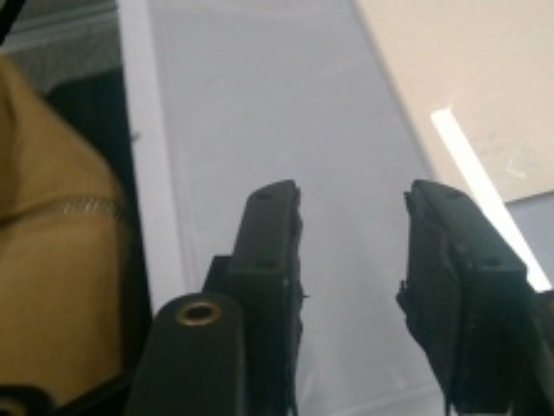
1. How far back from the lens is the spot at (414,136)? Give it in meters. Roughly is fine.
0.19 meters or so.
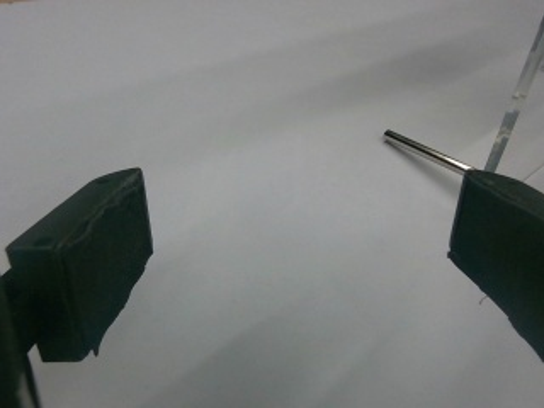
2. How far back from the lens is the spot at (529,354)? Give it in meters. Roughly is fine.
0.13 meters or so.
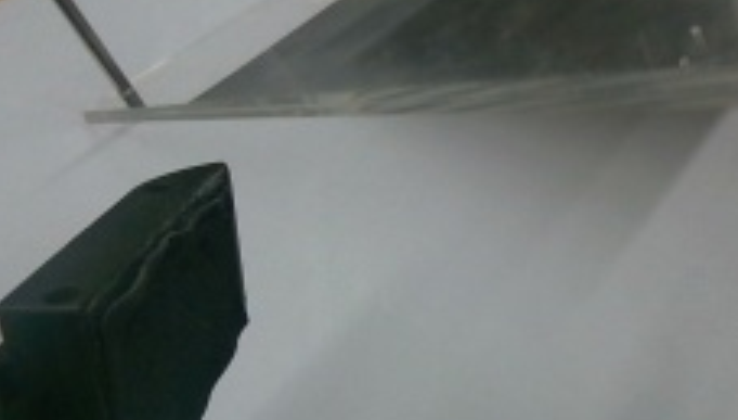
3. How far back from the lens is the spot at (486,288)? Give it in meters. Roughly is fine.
0.18 meters or so.
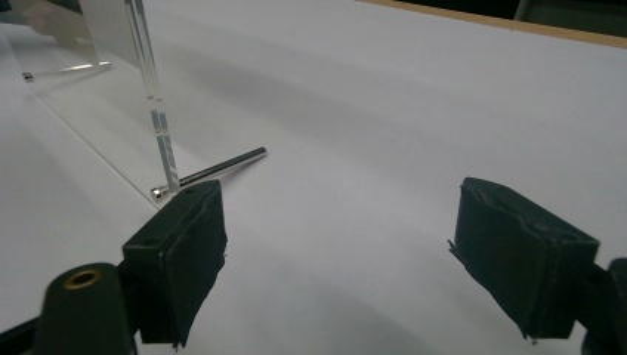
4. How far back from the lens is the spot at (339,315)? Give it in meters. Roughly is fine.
0.13 meters or so.
